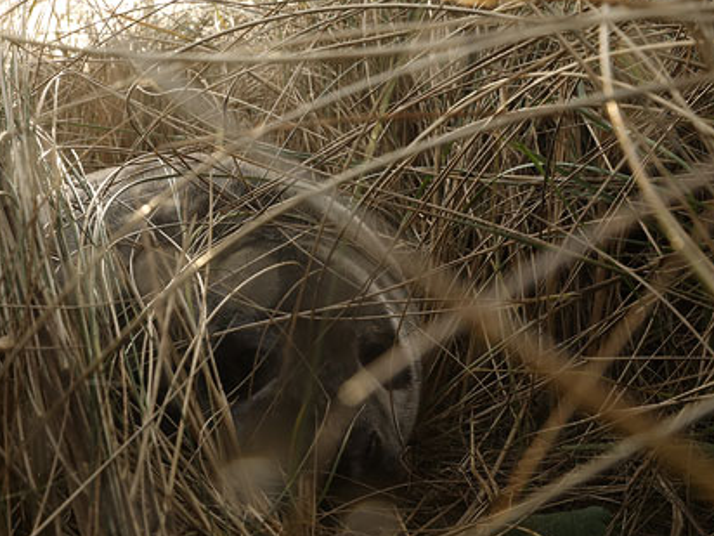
Guess how far the seal at column 266, row 299 is from the lens. Roughly is fine. Spell it out.
Forty-five inches.
